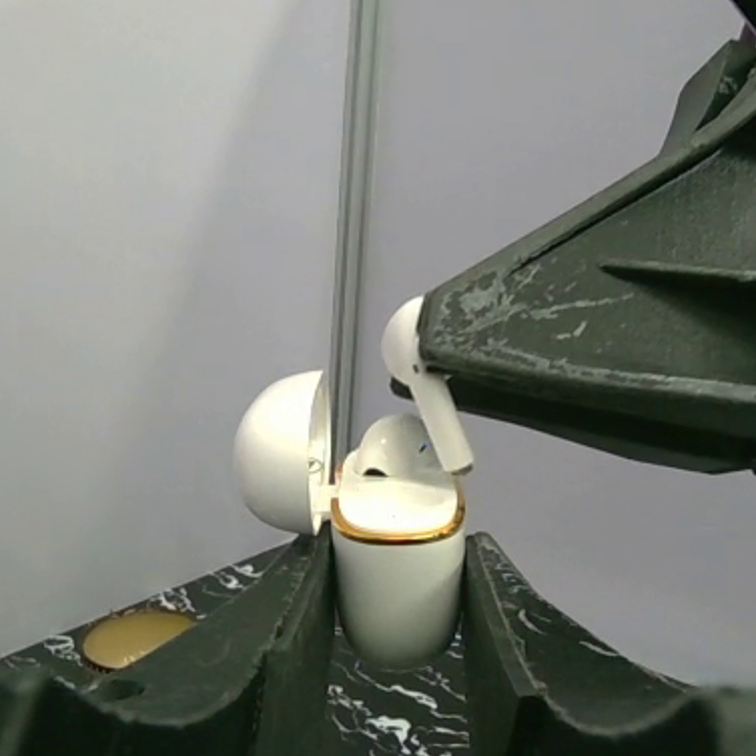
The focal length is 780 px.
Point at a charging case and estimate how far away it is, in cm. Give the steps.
Location: (396, 524)
Edges: (273, 383), (455, 628)
Apparent span = √((455 − 273)² + (628 − 383)²) = 305 px
Actual span ≈ 5.1 cm
Depth = focal length × actual span ÷ apparent span = 780 × 5.1 ÷ 305 = 13.0 cm
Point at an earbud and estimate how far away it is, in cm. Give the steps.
Location: (400, 343)
Edges: (398, 312), (449, 473)
Apparent span = √((449 − 398)² + (473 − 312)²) = 169 px
Actual span ≈ 2.9 cm
Depth = focal length × actual span ÷ apparent span = 780 × 2.9 ÷ 169 = 13.4 cm
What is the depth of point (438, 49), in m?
0.918
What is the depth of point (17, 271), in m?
0.686
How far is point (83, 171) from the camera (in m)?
0.715
